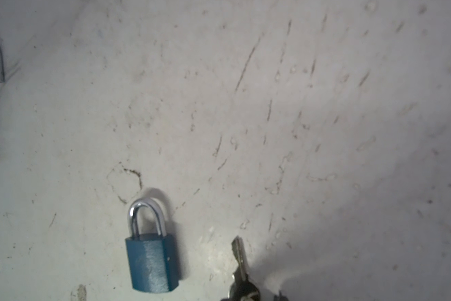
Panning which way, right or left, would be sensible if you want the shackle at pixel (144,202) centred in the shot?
Left.
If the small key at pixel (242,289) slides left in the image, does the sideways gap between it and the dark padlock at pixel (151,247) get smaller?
Yes.
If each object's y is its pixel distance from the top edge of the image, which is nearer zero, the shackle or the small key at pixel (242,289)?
The shackle.
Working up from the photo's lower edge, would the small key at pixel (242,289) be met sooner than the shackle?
Yes.
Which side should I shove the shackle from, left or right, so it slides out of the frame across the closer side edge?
Right.
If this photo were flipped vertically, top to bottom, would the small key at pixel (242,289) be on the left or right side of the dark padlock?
Right.
